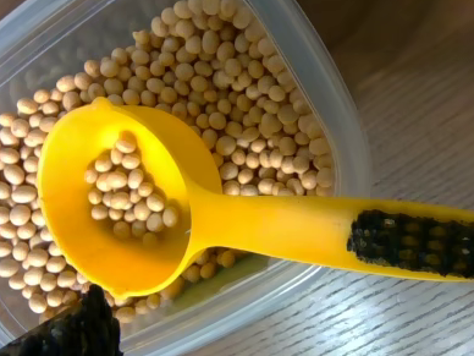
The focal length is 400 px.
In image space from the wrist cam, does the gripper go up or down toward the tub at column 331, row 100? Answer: up
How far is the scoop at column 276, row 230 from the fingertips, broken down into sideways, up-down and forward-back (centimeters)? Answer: 0.6cm to the left / 0.6cm up / 2.9cm forward
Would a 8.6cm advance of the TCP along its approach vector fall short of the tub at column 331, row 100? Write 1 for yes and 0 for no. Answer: 0
